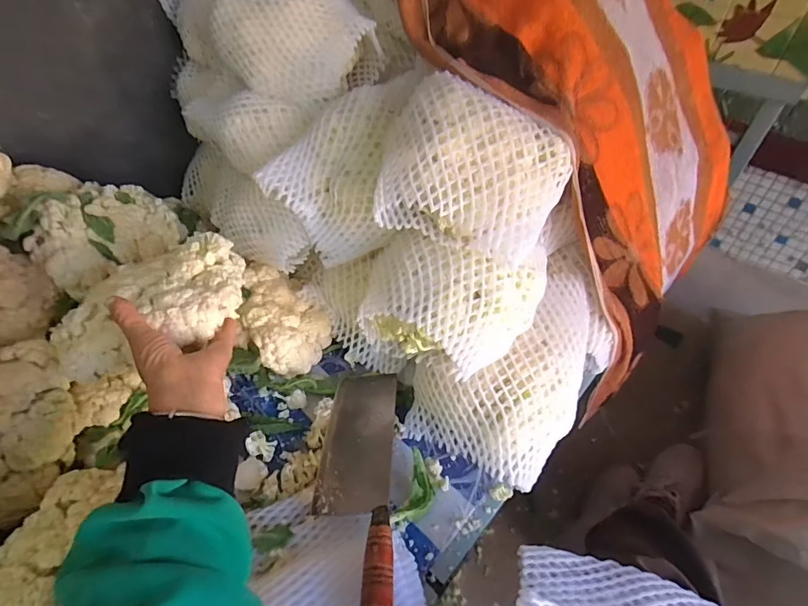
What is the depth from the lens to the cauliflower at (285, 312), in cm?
60.6
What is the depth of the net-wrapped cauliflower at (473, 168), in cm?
46.4
